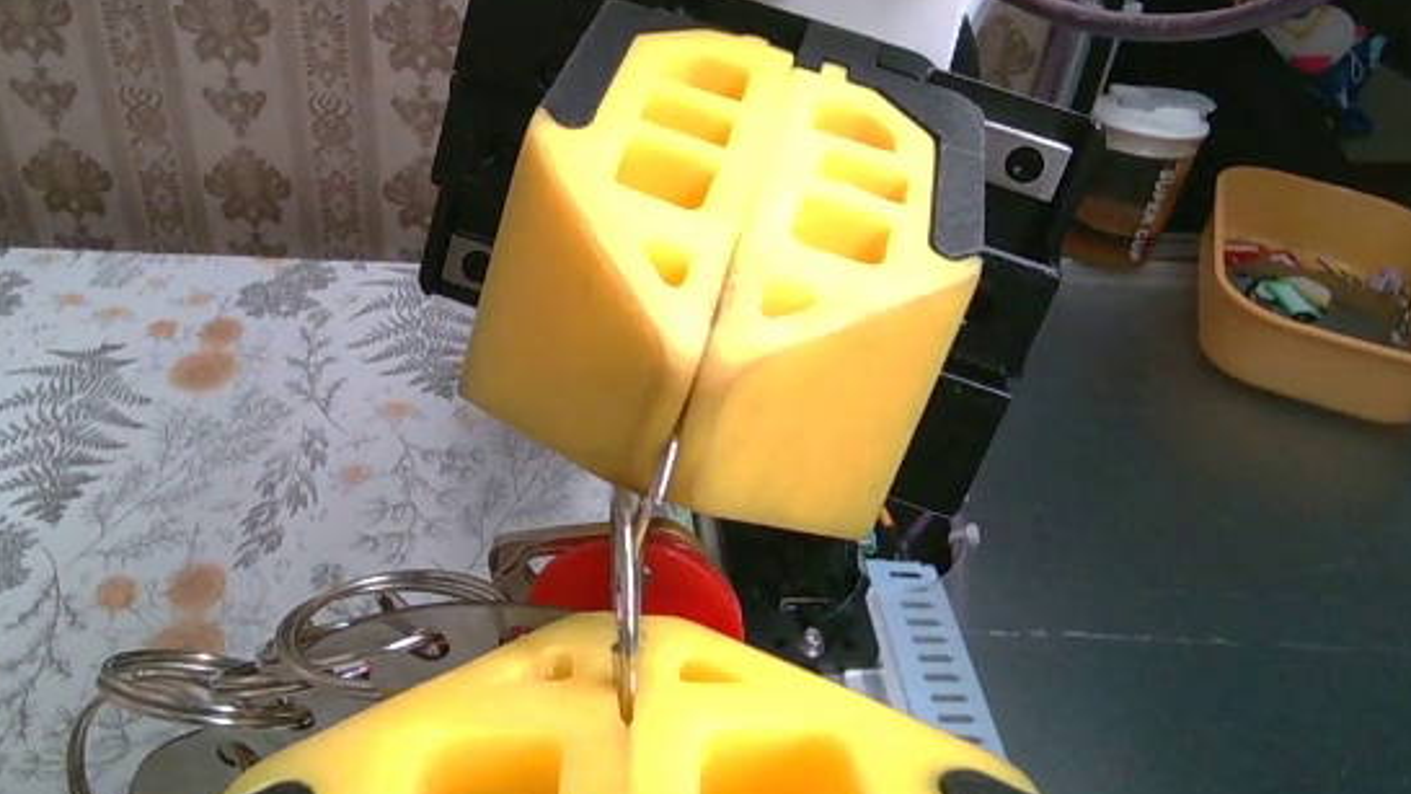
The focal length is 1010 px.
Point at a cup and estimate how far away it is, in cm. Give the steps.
Location: (1156, 128)
Endpoints: (1120, 266), (1157, 89)
Size in the image = √((1157 - 1120)² + (266 - 89)²) = 181 px
Actual size ≈ 14.1 cm
Distance from the camera = focal length · actual size / size in the image = 1010 · 14.1 / 181 = 78.7 cm
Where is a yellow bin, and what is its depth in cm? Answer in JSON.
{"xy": [1283, 210], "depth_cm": 82.6}
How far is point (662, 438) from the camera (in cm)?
8.9
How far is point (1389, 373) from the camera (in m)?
0.64
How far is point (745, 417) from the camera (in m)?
0.09
